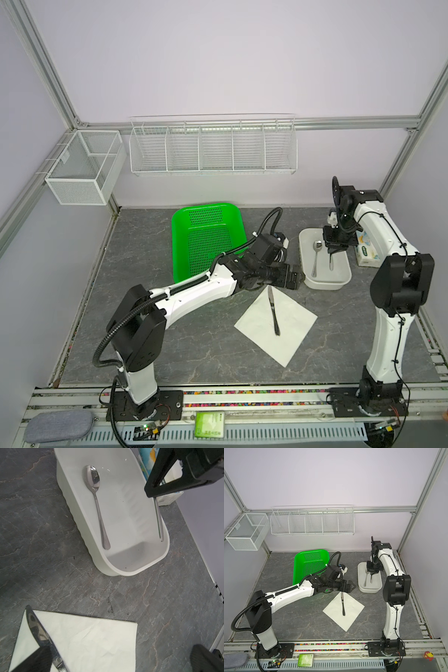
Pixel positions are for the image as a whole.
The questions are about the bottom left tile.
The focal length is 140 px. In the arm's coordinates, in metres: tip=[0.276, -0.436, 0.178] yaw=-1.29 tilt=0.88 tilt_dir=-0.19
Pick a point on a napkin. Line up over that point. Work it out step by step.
Napkin: pixel (99, 646)
Going straight down, the gripper lands at: (68, 634)
Offset right in the image ≈ 0.054 m
Offset up in the image ≈ -0.020 m
Image right, in the arm's axes = (cos(yaw), sin(yaw)) = (cos(-1.29), sin(-1.29)) = (0.277, -0.961)
Image up, in the arm's axes = (-sin(yaw), cos(yaw)) = (0.961, 0.277)
Move = offset right * image right + offset up * image up = 0.054 * (0.277, -0.961) + (-0.020) * (0.961, 0.277) = (-0.004, -0.057) m
New position = tip + move = (0.276, -0.436) + (-0.004, -0.057) = (0.272, -0.493) m
Distance to move = sqrt((-0.004)^2 + (-0.057)^2) = 0.057 m
Lined up to begin with (within 0.02 m)? 0.057 >= 0.02, so no
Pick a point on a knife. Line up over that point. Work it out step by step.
Knife: pixel (42, 637)
Going straight down, the gripper lands at: (68, 634)
Offset right in the image ≈ -0.037 m
Offset up in the image ≈ -0.002 m
Image right, in the arm's axes = (cos(yaw), sin(yaw)) = (cos(-1.29), sin(-1.29)) = (0.277, -0.961)
Image up, in the arm's axes = (-sin(yaw), cos(yaw)) = (0.961, 0.277)
Move = offset right * image right + offset up * image up = -0.037 * (0.277, -0.961) + (-0.002) * (0.961, 0.277) = (-0.012, 0.035) m
New position = tip + move = (0.276, -0.436) + (-0.012, 0.035) = (0.264, -0.401) m
Distance to move = sqrt((-0.012)^2 + 0.035^2) = 0.037 m
Lined up to begin with (within 0.02 m)? 0.037 >= 0.02, so no
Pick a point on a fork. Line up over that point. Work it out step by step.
Fork: pixel (158, 518)
Going straight down, the gripper lands at: (68, 634)
Offset right in the image ≈ 0.146 m
Offset up in the image ≈ 0.207 m
Image right, in the arm's axes = (cos(yaw), sin(yaw)) = (cos(-1.29), sin(-1.29)) = (0.277, -0.961)
Image up, in the arm's axes = (-sin(yaw), cos(yaw)) = (0.961, 0.277)
Move = offset right * image right + offset up * image up = 0.146 * (0.277, -0.961) + 0.207 * (0.961, 0.277) = (0.239, -0.083) m
New position = tip + move = (0.276, -0.436) + (0.239, -0.083) = (0.515, -0.519) m
Distance to move = sqrt(0.239^2 + (-0.083)^2) = 0.253 m
Lined up to begin with (within 0.02 m)? 0.253 >= 0.02, so no
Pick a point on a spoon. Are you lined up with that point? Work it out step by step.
Spoon: pixel (98, 505)
Going straight down, the gripper lands at: (68, 634)
Offset right in the image ≈ 0.037 m
Offset up in the image ≈ 0.236 m
Image right, in the arm's axes = (cos(yaw), sin(yaw)) = (cos(-1.29), sin(-1.29)) = (0.277, -0.961)
Image up, in the arm's axes = (-sin(yaw), cos(yaw)) = (0.961, 0.277)
Move = offset right * image right + offset up * image up = 0.037 * (0.277, -0.961) + 0.236 * (0.961, 0.277) = (0.237, 0.030) m
New position = tip + move = (0.276, -0.436) + (0.237, 0.030) = (0.513, -0.406) m
Distance to move = sqrt(0.237^2 + 0.030^2) = 0.239 m
Lined up (within 0.02 m)? 0.239 >= 0.02, so no
